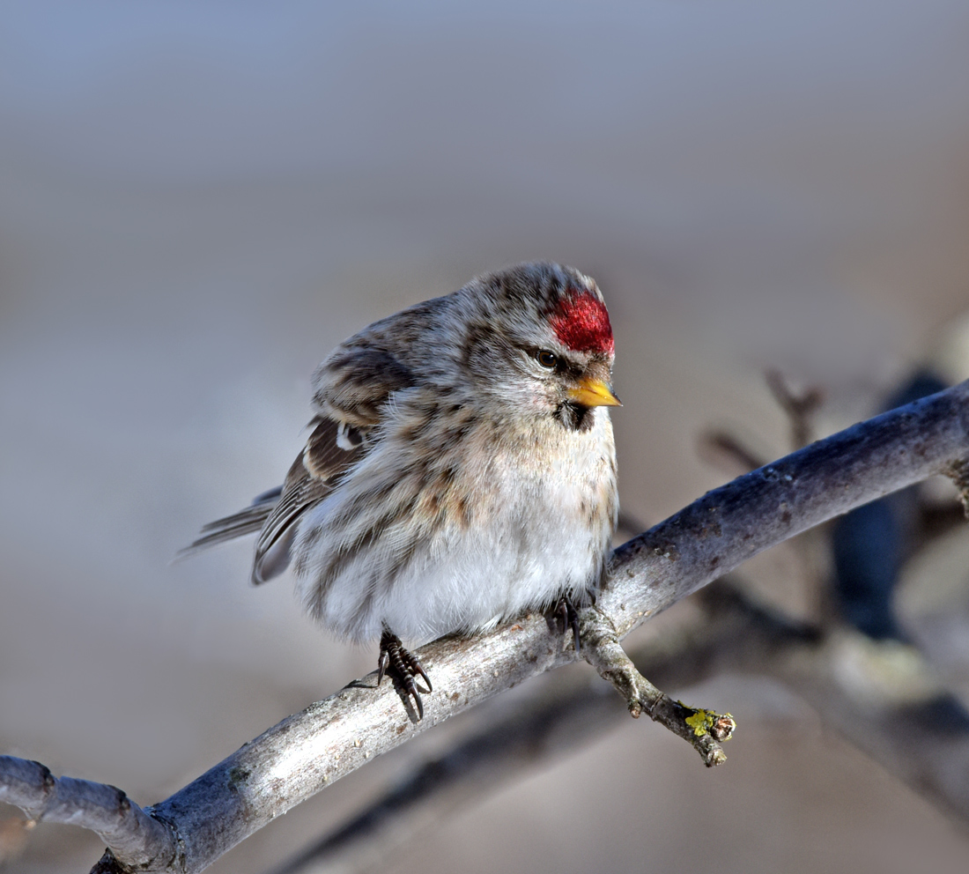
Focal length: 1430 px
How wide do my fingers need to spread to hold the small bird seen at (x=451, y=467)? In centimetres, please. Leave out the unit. 7
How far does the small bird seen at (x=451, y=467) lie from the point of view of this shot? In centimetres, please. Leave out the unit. 28
